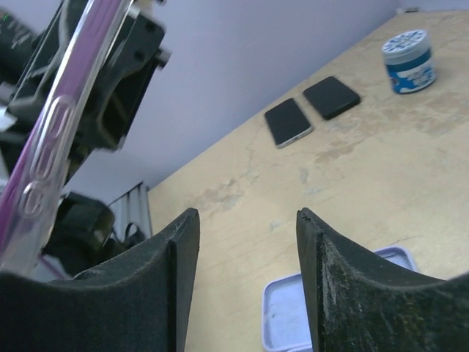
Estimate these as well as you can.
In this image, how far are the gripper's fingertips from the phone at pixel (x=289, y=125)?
approx. 449 mm
